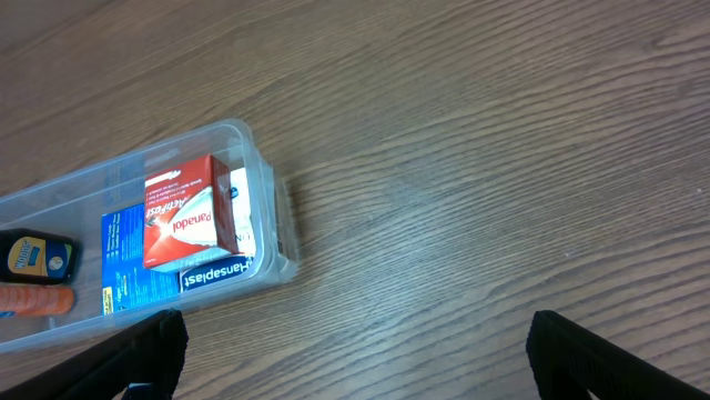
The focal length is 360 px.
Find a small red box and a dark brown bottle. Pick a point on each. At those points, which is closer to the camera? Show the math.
Small red box: pixel (191, 239), depth ≈ 29.5 cm
Dark brown bottle: pixel (38, 253), depth ≈ 36.1 cm
Depths: 29.5 < 36.1
Answer: small red box
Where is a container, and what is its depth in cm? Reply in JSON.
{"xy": [60, 207], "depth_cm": 34.6}
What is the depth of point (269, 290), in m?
0.35
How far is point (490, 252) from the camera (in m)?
0.31
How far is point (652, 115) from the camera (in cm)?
31.4
